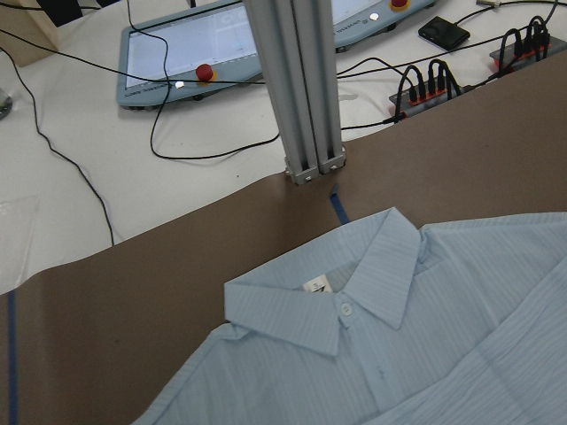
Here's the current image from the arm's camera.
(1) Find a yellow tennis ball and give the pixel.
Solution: I don't see the yellow tennis ball anywhere in the frame.
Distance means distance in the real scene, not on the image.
(2) If I drew a straight line from the point at x=378, y=250 to the point at x=490, y=141, how long would it be?
Solution: Around 18.8 cm.
(3) Need depth of the point at x=349, y=318 from the camera.
Solution: Around 40.6 cm.
(4) how far away is the aluminium post from the camera in this shot
Solution: Around 36.5 cm.
